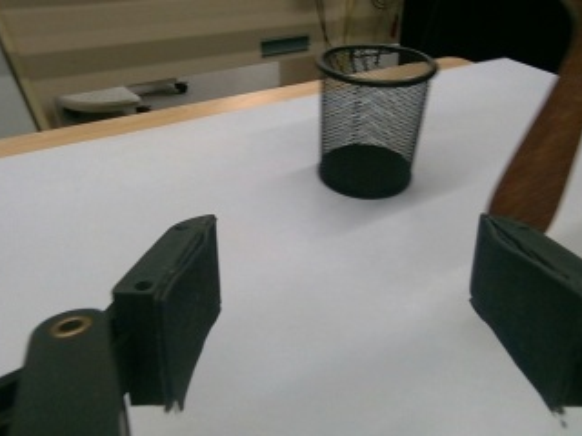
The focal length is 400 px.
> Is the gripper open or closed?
The gripper is open.
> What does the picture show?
A gripper's two dark jaws are over a white tabletop with an empty black mesh container, and a brown wooden-looking object is at the right.
> What distance separates the spot at (555, 144) from the cup at (370, 117)? Roughly is fine. Reply in plain English.
The direct distance between the spot at (555, 144) and the cup at (370, 117) works out to 0.13 m.
> Range to the spot at (555, 144)? Roughly is fine. Reply in plain English.
The range from the camera to the spot at (555, 144) is 0.18 m.
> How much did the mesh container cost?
I can't tell its price from the photo.
> What depth would a depth sensor at the camera report for the surface at (517, 91)? Roughly is fine. Reply in plain English.
In camera coordinates, the surface at (517, 91) has a depth of 0.51 m.
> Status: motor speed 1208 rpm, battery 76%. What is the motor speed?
The motor speed is 1208 rpm.
